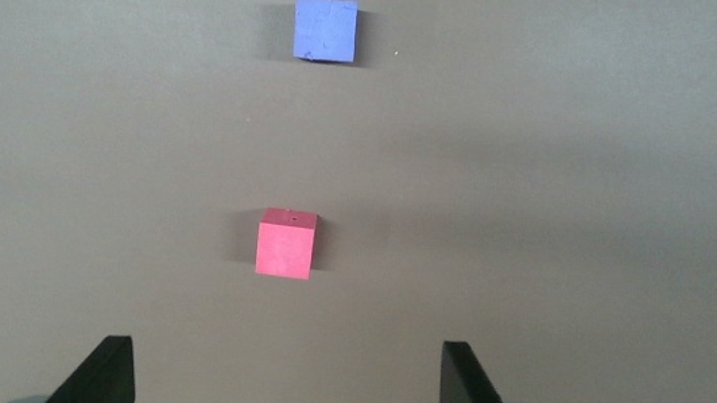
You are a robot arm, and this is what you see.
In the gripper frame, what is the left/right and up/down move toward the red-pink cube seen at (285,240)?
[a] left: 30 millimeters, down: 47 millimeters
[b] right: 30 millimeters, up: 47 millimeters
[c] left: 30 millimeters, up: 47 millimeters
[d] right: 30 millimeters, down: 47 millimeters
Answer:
a
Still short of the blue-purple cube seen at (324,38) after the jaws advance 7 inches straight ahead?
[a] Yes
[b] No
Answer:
a
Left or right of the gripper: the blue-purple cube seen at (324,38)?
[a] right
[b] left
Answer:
a
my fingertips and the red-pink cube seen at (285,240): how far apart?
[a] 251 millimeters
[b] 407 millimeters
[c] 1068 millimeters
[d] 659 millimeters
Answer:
b
